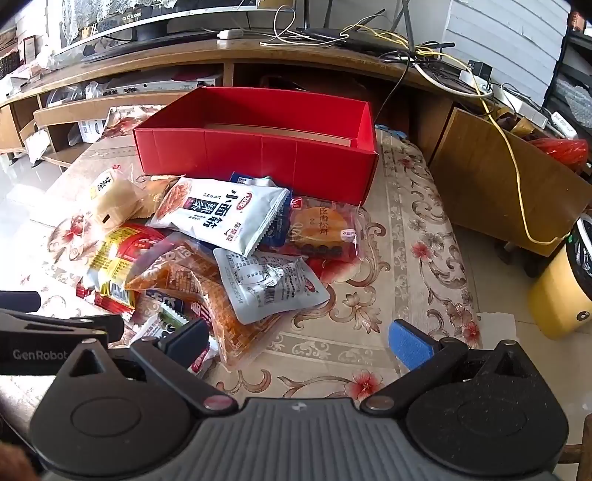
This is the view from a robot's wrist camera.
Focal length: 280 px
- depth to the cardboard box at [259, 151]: 26.7 centimetres
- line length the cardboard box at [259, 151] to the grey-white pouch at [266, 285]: 14.5 centimetres
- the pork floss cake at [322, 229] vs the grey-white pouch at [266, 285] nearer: The grey-white pouch
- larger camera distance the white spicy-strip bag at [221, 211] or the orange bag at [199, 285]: The white spicy-strip bag
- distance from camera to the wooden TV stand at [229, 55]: 35.9 centimetres
